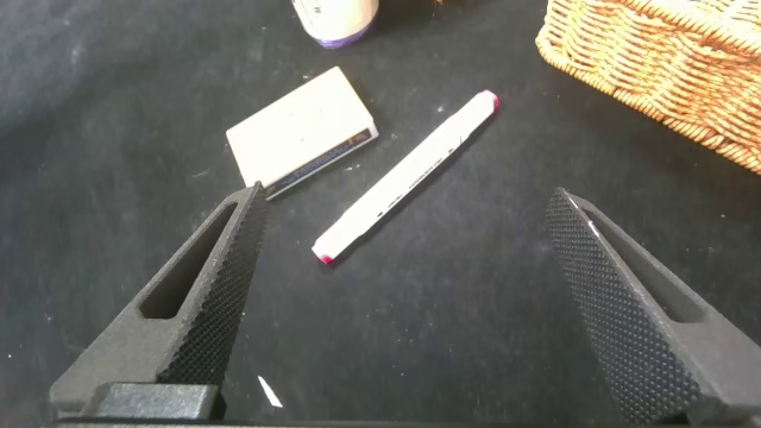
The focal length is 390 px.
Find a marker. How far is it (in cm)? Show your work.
Location: (404, 176)
Opposite edges: (317, 256), (496, 95)
Size in pixels = sqrt((496 - 317)**2 + (256 - 95)**2) = 241 px
True size ~ 15.0 cm
Distance = focal length * true size / size in pixels = 390 * 15.0 / 241 = 24.3 cm
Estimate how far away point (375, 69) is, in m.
0.293
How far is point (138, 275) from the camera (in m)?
0.272
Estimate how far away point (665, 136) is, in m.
0.219
